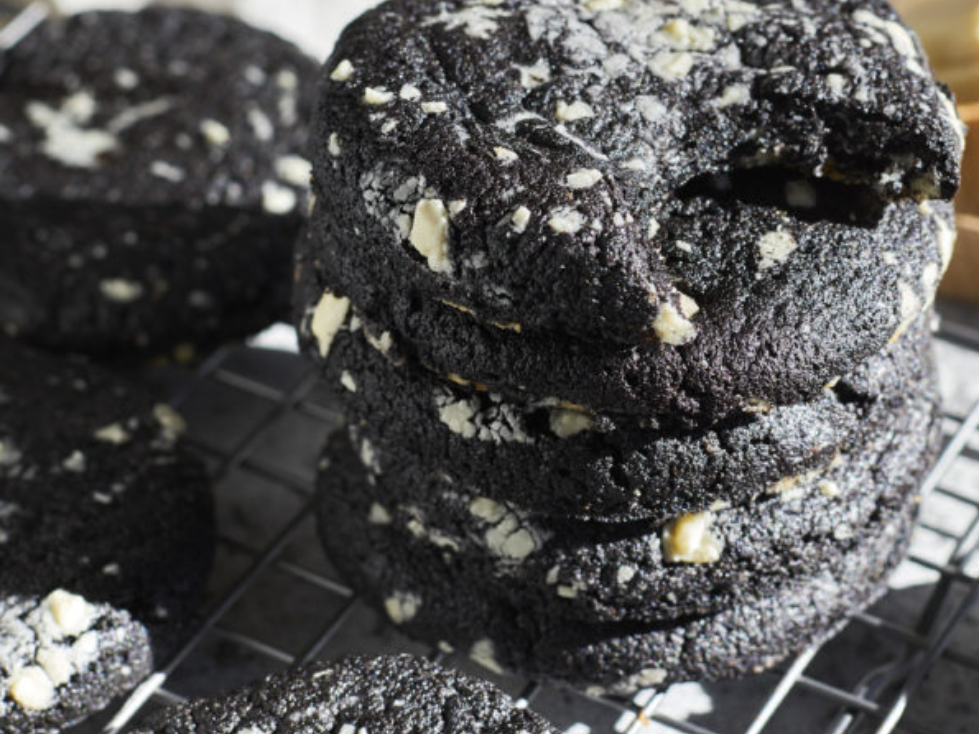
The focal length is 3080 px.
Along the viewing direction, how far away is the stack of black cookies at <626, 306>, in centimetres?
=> 37.7
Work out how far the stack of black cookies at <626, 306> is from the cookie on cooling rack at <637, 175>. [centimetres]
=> 2.2
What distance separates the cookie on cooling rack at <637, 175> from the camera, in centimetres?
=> 39.1
